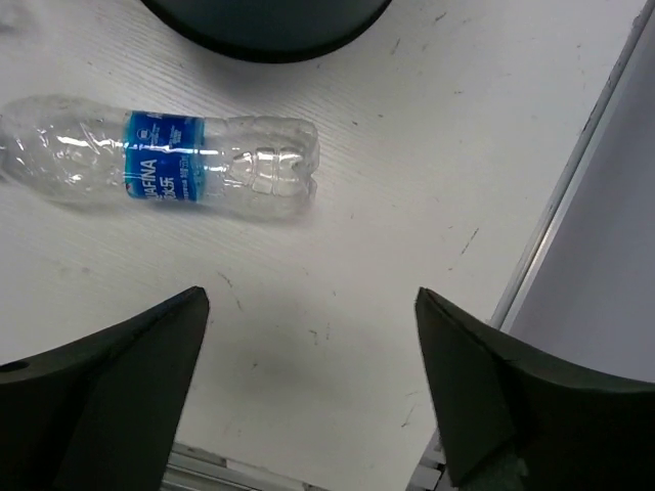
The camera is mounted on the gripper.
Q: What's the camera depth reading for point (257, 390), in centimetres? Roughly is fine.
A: 33
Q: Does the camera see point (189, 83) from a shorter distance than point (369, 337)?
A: yes
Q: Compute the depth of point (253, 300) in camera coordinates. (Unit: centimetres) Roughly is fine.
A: 32
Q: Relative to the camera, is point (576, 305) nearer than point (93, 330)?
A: no
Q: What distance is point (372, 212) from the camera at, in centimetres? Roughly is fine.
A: 33
